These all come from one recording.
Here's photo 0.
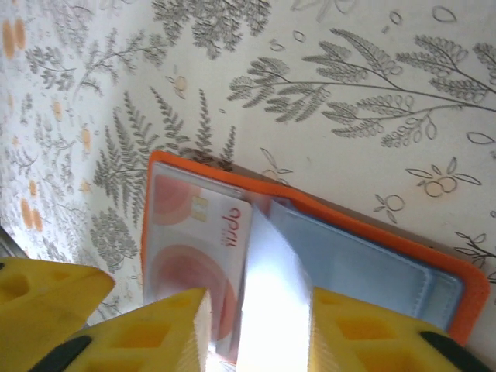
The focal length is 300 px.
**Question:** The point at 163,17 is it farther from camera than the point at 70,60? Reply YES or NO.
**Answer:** NO.

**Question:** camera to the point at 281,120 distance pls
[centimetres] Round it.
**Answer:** Looking through the camera, the point at 281,120 is about 13cm away.

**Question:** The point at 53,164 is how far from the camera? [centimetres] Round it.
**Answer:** The point at 53,164 lies at roughly 30cm from the camera.

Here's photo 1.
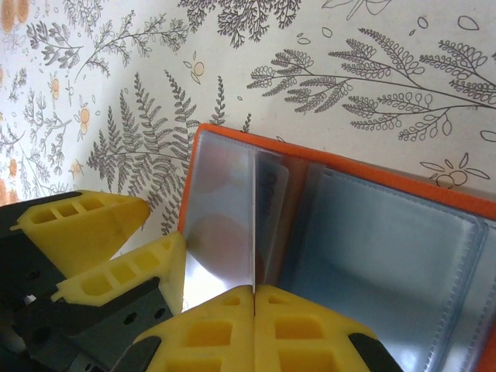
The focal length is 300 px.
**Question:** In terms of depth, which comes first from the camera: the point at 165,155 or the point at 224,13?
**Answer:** Of the two, the point at 165,155 and the point at 224,13, the one nearest the camera is the point at 224,13.

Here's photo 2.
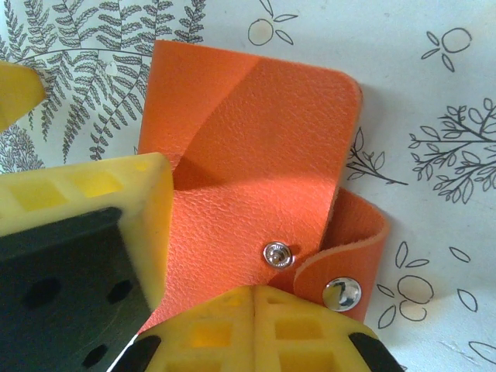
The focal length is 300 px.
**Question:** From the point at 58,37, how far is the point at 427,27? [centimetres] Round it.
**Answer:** A straight line from the point at 58,37 to the point at 427,27 would be 15cm long.

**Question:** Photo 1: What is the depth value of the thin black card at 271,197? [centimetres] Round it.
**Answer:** From where the picture was taken, the thin black card at 271,197 is about 13cm away.

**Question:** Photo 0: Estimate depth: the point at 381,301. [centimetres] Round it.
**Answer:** From where the picture was taken, the point at 381,301 is about 10cm away.

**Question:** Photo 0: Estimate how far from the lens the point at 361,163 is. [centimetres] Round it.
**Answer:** Relative to the camera, the point at 361,163 sits at a depth of 11cm.

